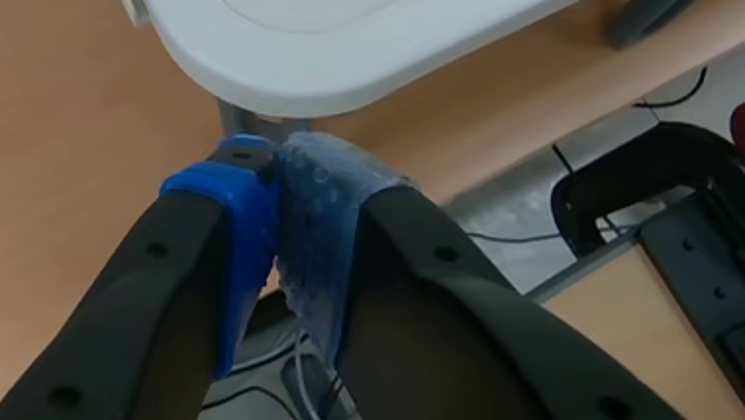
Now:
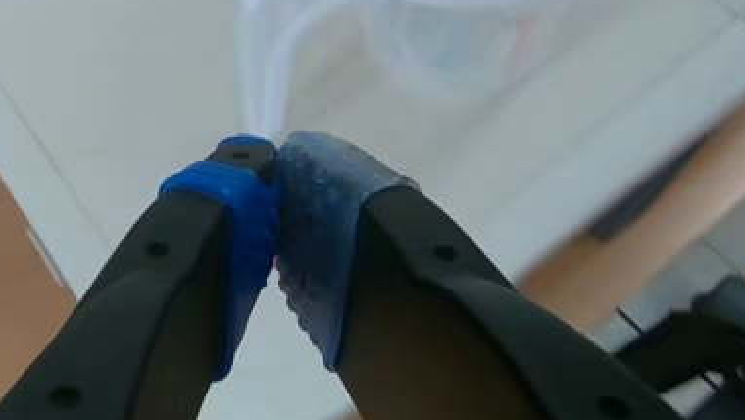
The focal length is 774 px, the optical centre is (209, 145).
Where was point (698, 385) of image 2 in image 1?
[663, 198]
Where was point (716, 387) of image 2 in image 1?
[682, 198]
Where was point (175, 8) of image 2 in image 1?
out of view
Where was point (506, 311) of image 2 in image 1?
on the gripper
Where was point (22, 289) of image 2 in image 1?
out of view
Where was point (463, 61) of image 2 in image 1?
out of view
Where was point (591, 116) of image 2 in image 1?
out of view
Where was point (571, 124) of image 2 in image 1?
out of view
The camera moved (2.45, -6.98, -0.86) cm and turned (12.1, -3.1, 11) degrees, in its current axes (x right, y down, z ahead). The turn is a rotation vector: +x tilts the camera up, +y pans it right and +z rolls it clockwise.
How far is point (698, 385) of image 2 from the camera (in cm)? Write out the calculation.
Match in image 1: (663, 198)
Lens distortion: too large to triangulate
Depth by eye ≈ 45.4 cm
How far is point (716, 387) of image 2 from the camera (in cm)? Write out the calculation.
Match in image 1: (682, 198)
Lens distortion: too large to triangulate
Depth by eye ≈ 43.1 cm
